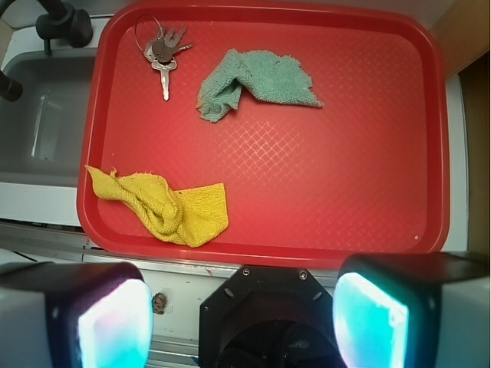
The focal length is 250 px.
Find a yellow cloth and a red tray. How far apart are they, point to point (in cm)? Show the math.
Yellow cloth: pixel (173, 206), depth: about 27.2 cm
Red tray: pixel (321, 208), depth: about 28.9 cm
Difference in the image plane: about 16.6 cm
Depth difference = 28.9 - 27.2 = 1.7 cm
Straight-line distance = sqrt(difference in the image plane^2 + depth difference^2) = sqrt(16.6^2 + 1.7^2) = 16.7 cm
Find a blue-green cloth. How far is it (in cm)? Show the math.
Location: (257, 80)
Edges: (200, 89), (307, 73)
Size in pixels = sqrt((307 - 200)^2 + (89 - 73)^2) = 108 px
True size: about 12.9 cm
Depth = focal length * true size / size in pixels = 250 * 12.9 / 108 = 29.9 cm
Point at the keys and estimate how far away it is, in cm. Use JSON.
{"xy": [163, 53], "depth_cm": 30.9}
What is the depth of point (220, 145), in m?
0.298
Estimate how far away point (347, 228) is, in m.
0.287
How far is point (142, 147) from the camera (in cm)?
30.0
